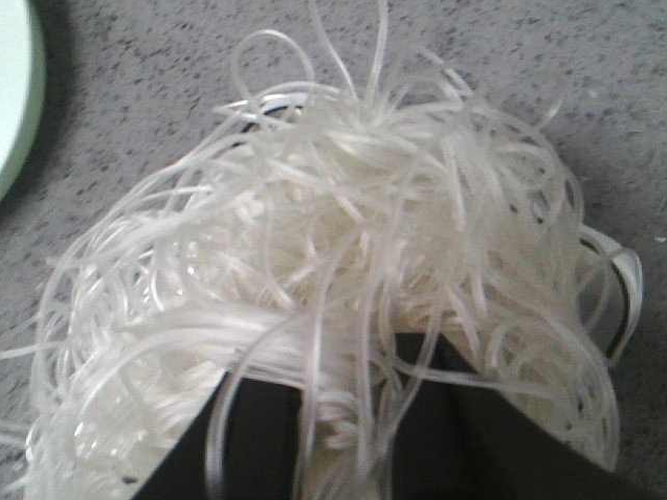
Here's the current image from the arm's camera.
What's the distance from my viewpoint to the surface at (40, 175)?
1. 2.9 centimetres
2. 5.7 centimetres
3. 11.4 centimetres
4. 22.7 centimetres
4
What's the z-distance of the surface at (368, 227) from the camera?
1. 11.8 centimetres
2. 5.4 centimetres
1
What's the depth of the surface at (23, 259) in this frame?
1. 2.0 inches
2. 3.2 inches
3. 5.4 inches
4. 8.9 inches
4
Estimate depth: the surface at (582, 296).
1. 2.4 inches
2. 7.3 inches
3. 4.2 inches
2
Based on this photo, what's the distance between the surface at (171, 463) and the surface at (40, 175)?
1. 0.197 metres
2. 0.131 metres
1
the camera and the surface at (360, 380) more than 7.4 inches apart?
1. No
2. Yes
1
